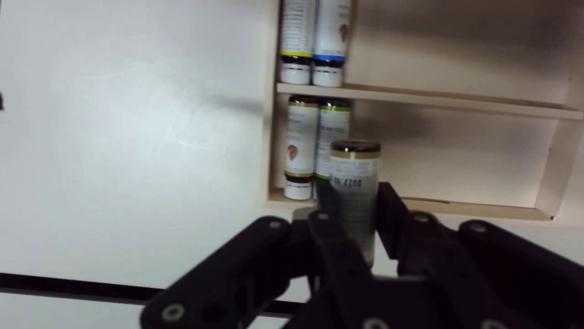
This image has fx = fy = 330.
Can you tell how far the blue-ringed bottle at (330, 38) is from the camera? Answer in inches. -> 9.2
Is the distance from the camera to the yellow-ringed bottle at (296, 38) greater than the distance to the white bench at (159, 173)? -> No.
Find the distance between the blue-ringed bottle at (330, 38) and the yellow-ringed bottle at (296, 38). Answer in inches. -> 0.9
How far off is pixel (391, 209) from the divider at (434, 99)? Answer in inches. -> 5.8
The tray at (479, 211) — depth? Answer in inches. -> 11.0
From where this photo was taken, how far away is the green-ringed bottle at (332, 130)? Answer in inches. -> 9.9
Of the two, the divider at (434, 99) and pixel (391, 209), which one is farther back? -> divider at (434, 99)
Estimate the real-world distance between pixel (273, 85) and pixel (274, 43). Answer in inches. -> 1.1
